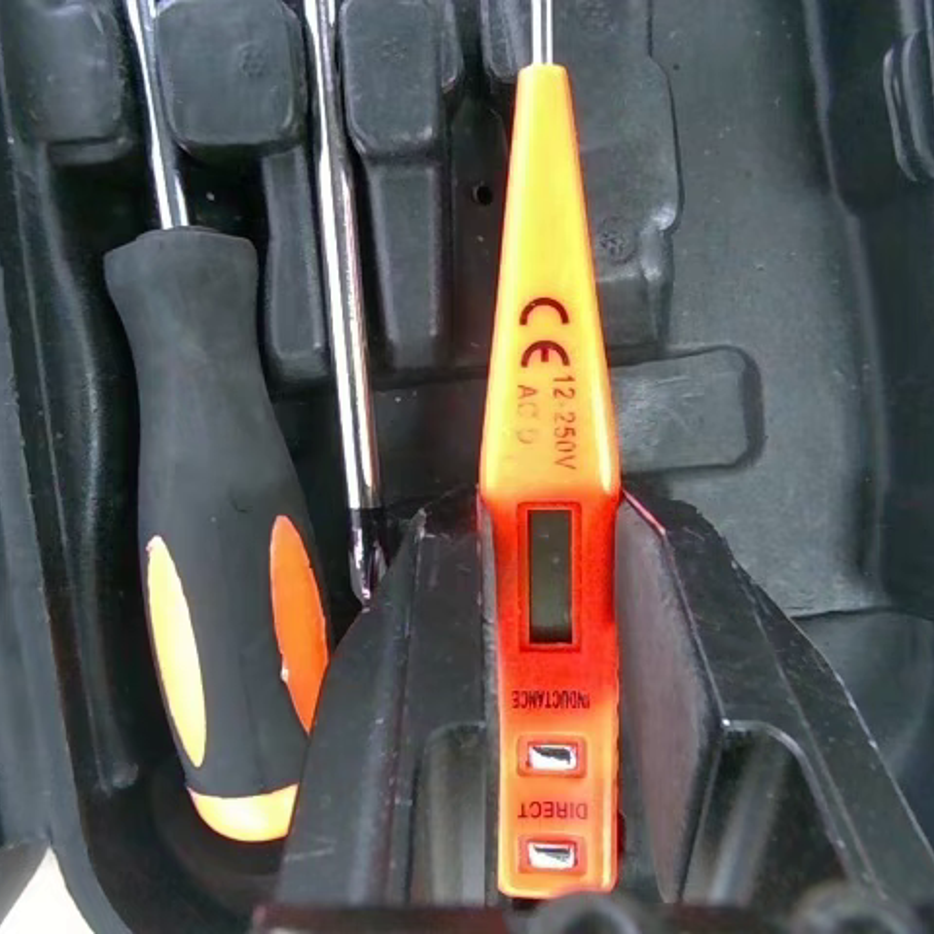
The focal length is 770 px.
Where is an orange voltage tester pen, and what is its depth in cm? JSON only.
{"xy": [536, 448], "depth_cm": 8.8}
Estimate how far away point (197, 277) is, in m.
0.097
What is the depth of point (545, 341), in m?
0.088
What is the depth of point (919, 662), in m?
0.113
